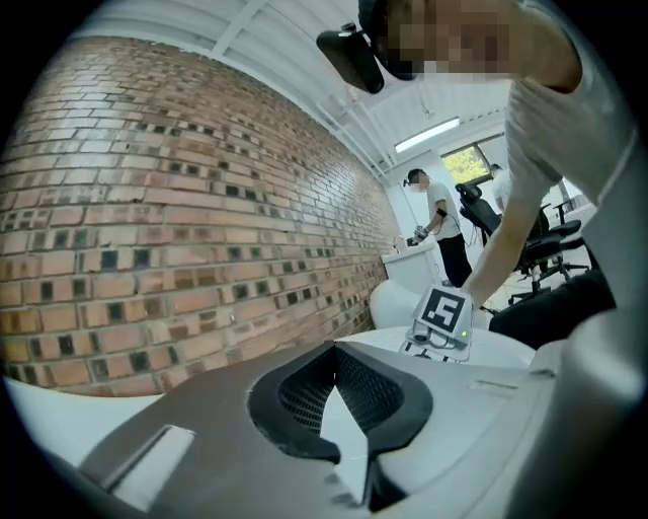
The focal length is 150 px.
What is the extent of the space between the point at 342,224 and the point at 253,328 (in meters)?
0.858

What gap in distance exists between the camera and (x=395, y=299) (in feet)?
2.522

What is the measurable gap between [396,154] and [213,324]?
424.7 centimetres

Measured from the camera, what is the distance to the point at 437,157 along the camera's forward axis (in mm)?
2806

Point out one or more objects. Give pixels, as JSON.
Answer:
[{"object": "brick wall", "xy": [152, 204]}]

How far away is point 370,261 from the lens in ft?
4.217

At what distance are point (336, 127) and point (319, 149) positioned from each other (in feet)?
3.937

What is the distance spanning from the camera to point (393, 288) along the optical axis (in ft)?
2.713

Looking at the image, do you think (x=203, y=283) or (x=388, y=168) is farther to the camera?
(x=388, y=168)

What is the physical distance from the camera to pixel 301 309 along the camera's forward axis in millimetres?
602

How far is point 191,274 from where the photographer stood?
13.08 inches

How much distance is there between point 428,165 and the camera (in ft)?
9.755

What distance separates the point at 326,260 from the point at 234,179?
56.2 cm

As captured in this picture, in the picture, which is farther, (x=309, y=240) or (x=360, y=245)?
(x=360, y=245)

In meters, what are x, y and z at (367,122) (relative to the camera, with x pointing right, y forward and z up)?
(0.674, 1.976, 2.285)

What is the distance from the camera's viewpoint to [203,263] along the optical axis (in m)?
0.361

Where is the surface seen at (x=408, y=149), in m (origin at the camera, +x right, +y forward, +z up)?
(1.922, 2.862, 2.590)

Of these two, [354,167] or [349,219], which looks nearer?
[349,219]
